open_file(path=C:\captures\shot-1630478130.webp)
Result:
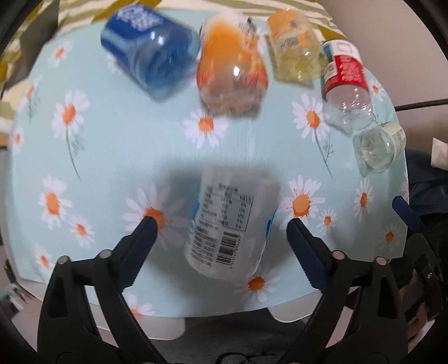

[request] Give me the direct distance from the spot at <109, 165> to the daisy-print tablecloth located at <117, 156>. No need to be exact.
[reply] 14 millimeters.
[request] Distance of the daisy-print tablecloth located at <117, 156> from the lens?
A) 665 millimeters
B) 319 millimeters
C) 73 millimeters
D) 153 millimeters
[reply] D
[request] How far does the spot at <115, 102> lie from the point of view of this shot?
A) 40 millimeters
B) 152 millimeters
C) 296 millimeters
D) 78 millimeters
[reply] B
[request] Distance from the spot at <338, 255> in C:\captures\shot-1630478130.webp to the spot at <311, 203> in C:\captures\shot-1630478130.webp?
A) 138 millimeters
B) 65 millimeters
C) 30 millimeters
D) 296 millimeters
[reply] A
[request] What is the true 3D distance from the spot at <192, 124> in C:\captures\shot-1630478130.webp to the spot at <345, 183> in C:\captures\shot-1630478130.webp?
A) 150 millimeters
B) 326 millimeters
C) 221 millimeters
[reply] C
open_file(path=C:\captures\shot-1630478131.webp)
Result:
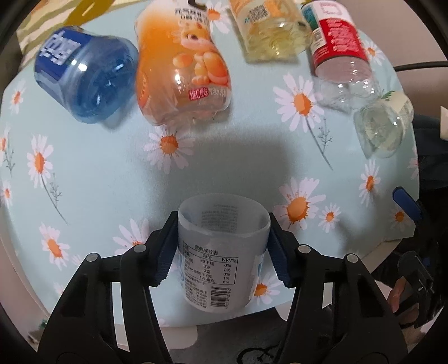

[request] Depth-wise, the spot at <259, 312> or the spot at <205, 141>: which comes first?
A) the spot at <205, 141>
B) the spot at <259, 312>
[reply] A
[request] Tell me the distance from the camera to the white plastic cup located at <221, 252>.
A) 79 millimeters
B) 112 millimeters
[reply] A
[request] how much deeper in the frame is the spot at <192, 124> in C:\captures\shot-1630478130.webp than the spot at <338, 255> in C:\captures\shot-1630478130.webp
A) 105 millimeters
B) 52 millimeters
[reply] A
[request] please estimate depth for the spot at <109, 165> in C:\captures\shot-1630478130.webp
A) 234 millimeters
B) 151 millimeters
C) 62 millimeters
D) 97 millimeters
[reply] B
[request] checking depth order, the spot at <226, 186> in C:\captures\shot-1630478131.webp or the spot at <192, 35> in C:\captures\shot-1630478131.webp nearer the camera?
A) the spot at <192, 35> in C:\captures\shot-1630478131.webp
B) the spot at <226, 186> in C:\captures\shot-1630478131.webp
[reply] A
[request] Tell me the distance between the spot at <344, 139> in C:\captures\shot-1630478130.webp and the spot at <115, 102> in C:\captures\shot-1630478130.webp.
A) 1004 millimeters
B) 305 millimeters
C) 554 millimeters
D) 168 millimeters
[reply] B
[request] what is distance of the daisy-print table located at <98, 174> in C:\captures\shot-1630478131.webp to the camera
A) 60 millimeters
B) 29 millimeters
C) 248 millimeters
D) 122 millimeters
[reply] D
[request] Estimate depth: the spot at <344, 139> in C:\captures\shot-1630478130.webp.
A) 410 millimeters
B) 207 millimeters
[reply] B
